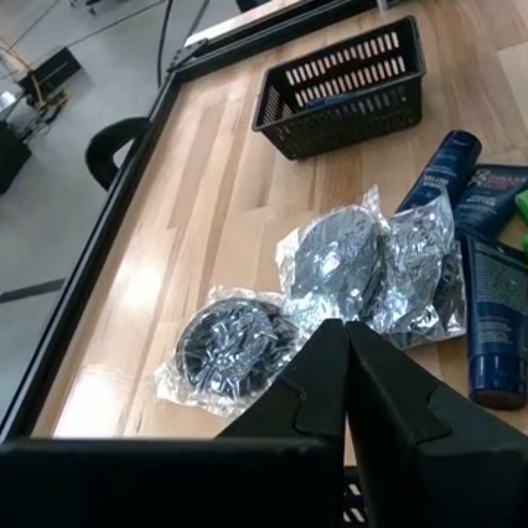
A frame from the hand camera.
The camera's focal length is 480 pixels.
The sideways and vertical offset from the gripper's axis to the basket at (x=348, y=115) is 2.9 cm to the right and 4.0 cm up.
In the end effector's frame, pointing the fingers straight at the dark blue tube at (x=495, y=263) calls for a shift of 10.1 cm to the right and 3.5 cm down.
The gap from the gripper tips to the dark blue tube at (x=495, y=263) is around 19.3 cm.
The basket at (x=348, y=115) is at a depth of 41.0 cm.
